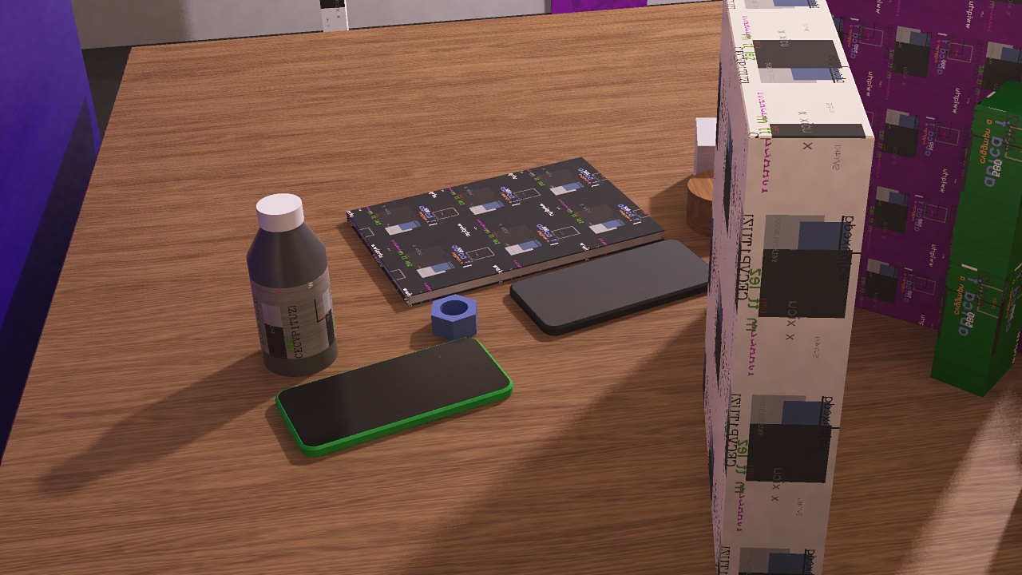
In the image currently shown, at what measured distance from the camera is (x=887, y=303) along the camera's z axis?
0.951m

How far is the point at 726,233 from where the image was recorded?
0.700 m

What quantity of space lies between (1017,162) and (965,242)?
0.067 m

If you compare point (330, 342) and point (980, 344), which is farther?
point (330, 342)

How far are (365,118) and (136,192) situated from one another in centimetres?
23.6

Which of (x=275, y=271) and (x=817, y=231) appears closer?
(x=817, y=231)

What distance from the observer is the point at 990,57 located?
2.714ft

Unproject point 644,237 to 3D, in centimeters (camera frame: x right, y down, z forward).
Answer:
(10.7, -4.0, 105.4)

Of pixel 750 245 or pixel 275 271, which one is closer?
pixel 750 245

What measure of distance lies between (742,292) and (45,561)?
0.437 metres

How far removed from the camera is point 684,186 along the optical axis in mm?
1139

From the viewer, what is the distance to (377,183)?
116.4 cm

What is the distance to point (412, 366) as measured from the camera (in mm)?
909

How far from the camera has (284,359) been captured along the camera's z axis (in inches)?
35.86

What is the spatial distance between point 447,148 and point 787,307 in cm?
64.1

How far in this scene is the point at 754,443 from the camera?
665 millimetres

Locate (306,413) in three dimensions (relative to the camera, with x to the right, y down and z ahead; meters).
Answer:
(-0.134, 0.083, 0.868)
